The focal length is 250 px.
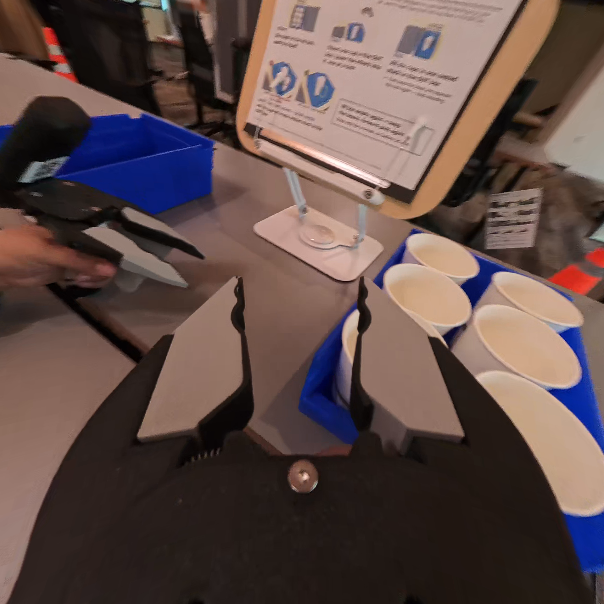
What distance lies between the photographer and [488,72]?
0.252 metres

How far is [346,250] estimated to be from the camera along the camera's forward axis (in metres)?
0.487

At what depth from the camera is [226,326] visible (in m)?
0.095

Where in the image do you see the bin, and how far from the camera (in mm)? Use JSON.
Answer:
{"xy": [323, 408], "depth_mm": 224}

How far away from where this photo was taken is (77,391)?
9.85 inches

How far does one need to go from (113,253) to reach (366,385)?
0.274 meters

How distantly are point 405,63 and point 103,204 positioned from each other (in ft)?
1.204

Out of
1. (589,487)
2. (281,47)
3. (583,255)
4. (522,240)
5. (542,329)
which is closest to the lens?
(589,487)

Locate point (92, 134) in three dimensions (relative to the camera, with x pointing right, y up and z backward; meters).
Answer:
(-0.404, 0.323, -0.489)

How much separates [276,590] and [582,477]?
224mm

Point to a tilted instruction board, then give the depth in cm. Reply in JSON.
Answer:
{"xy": [376, 81], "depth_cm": 29.9}

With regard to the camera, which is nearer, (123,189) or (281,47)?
(281,47)

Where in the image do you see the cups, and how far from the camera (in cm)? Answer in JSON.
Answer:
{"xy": [522, 346], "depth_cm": 24.8}

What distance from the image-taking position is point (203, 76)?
2.389m

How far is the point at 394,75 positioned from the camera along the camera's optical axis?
0.950 ft

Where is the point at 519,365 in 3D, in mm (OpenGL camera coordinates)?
(204, -59, -238)

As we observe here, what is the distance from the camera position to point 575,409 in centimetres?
21.6

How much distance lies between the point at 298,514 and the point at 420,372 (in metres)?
0.051

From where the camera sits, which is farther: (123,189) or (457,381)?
(123,189)

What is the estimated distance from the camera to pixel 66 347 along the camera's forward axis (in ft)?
0.912
